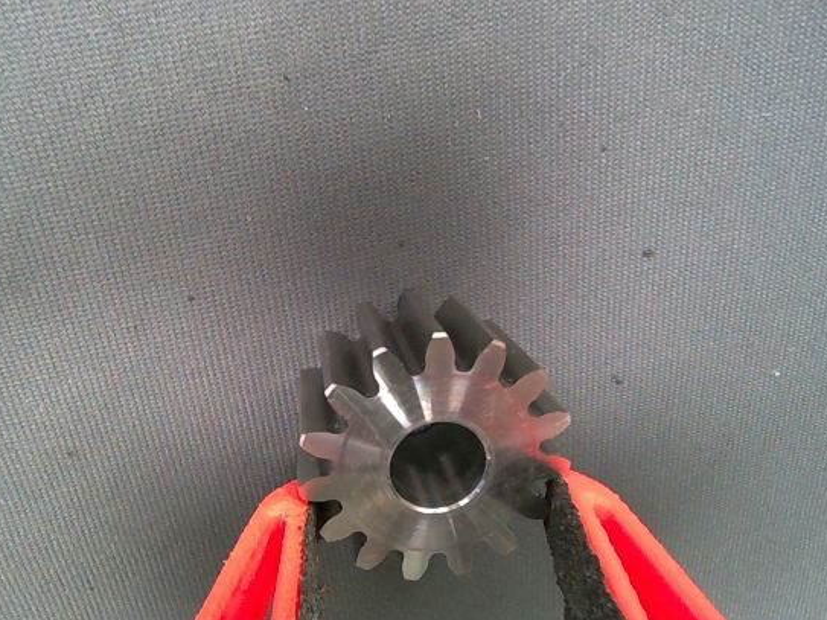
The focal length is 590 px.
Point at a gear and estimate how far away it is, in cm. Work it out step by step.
Position in the image: (428, 413)
Opposite edges: (321, 356), (510, 519)
Apparent size = sqrt((510 - 321)**2 + (519 - 356)**2) = 250 px
Physical size ~ 3.8 cm
Distance from the camera = focal length * physical size / apparent size = 590 * 3.8 / 250 = 9.0 cm
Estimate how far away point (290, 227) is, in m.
0.096
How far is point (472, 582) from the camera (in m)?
0.133
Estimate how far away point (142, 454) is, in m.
0.109
